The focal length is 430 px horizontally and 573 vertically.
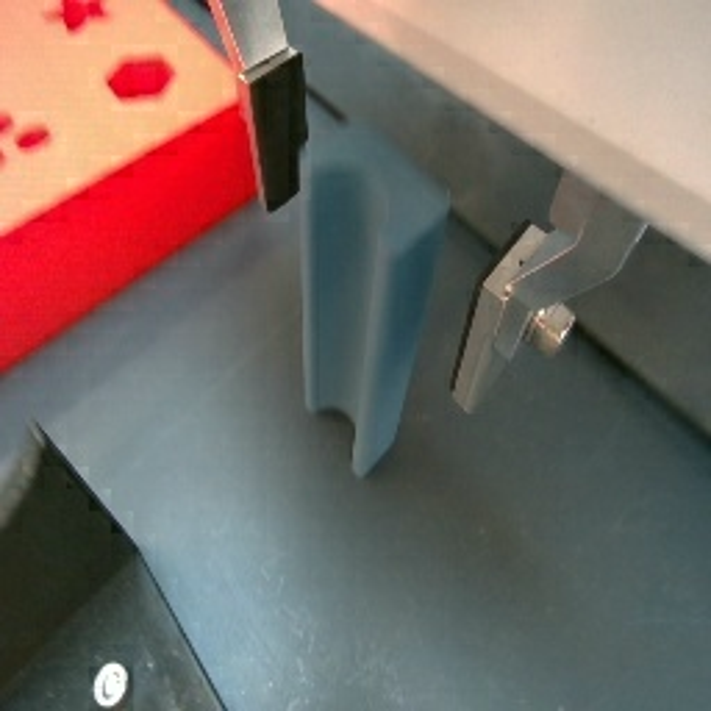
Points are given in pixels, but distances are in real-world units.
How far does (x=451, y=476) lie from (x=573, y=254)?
0.113m

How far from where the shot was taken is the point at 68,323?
8.35 inches

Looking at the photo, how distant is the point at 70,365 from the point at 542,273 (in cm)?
20.6

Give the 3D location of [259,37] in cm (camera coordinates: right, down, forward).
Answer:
(-2.5, -6.7, 12.1)

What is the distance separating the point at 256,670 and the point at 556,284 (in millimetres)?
137

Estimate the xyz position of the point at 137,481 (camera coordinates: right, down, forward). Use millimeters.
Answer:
(-88, 40, 181)

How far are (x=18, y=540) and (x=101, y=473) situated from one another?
2.72 inches

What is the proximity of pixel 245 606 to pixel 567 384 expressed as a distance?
0.552 feet

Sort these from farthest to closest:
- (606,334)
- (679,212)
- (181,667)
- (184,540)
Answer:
(606,334) > (184,540) > (181,667) > (679,212)

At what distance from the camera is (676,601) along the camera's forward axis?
17.1 cm

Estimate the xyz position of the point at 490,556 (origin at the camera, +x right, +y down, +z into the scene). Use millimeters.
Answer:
(58, 61, 175)

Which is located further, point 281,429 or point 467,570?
point 281,429

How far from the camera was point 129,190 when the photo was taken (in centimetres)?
20.2

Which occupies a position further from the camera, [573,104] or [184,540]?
[184,540]

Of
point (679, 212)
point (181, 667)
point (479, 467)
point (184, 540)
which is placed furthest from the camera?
point (479, 467)

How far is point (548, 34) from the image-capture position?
2.53 inches

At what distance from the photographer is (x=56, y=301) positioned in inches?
7.96

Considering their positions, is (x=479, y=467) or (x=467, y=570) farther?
(x=479, y=467)

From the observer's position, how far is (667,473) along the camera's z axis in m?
0.196

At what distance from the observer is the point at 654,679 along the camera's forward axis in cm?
15.9

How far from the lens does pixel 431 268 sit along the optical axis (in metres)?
0.125

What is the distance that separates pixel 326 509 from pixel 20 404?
14.3 cm

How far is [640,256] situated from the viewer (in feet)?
0.684
